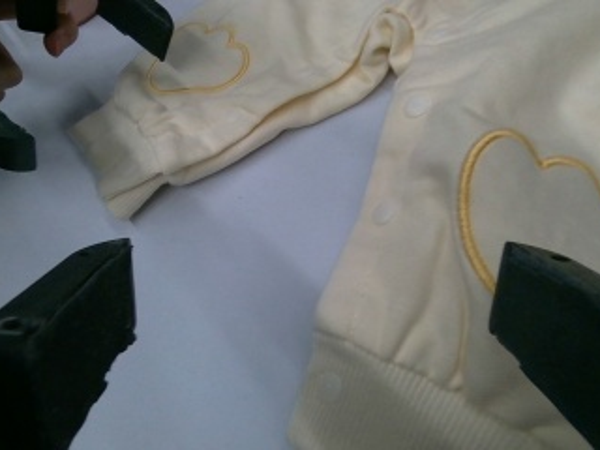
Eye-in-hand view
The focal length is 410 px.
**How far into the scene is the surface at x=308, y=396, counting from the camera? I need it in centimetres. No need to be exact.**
12 centimetres

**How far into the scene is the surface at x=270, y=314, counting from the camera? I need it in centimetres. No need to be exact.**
16 centimetres

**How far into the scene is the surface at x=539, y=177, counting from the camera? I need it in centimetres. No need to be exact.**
12 centimetres

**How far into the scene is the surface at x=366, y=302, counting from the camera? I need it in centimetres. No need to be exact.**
13 centimetres

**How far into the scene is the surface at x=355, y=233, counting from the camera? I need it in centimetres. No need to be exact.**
15 centimetres

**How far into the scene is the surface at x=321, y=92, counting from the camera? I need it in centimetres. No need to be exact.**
20 centimetres

